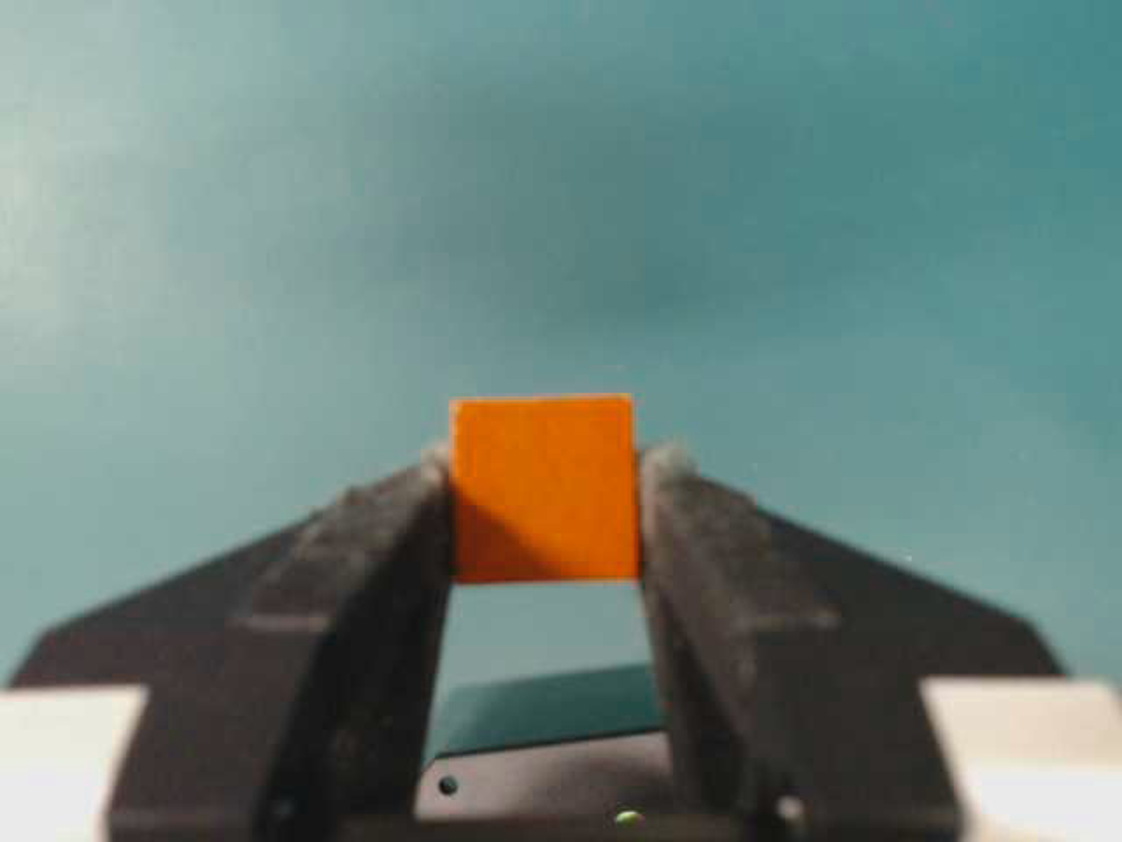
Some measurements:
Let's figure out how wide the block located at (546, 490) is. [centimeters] Just about 2.4 cm.
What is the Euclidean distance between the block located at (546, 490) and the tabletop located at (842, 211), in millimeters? I'd say 205 mm.
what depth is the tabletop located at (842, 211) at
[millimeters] Its depth is about 321 mm.
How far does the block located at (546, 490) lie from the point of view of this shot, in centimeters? The camera is 14.7 cm from the block located at (546, 490).
